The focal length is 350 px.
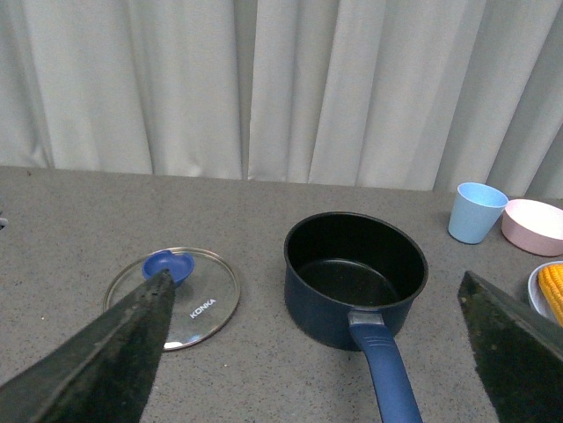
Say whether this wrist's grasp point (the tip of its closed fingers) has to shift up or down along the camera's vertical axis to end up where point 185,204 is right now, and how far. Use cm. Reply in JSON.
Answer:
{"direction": "up", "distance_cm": 4.1}

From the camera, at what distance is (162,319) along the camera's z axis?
91 millimetres

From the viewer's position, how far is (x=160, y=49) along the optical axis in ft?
1.962

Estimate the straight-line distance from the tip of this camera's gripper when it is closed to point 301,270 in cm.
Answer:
40.1

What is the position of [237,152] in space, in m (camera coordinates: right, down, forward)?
(-0.087, -0.129, 0.694)

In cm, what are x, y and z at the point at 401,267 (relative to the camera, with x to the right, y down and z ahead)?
(16.0, 6.7, 46.6)

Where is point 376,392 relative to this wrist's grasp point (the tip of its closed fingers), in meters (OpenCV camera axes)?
(0.064, 0.118, 0.171)

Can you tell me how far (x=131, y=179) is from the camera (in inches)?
27.80

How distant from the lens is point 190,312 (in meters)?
0.436

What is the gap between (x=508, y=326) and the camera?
79 mm

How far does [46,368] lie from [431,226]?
2.143 feet

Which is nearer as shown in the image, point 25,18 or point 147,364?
point 147,364

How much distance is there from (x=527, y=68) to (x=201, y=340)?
26.98 inches

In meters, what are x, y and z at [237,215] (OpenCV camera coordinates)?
(-0.076, -0.003, 0.621)

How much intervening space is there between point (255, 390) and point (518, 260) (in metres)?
0.477

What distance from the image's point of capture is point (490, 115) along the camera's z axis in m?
0.659

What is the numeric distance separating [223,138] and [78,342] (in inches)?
25.09

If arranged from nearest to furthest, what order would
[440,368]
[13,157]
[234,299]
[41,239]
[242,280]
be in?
1. [440,368]
2. [234,299]
3. [242,280]
4. [41,239]
5. [13,157]

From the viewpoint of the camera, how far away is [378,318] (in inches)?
13.77

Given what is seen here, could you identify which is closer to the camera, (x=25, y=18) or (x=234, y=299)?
(x=234, y=299)

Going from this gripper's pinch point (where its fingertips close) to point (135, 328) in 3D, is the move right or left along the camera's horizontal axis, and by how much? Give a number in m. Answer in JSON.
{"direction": "left", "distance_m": 0.042}

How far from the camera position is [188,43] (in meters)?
0.585

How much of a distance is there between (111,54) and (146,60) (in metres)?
0.057

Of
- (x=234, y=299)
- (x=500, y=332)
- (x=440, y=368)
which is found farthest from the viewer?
(x=234, y=299)

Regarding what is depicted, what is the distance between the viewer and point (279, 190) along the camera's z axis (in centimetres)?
70.2

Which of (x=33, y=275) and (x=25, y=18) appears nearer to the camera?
(x=33, y=275)

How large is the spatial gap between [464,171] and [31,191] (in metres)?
0.855
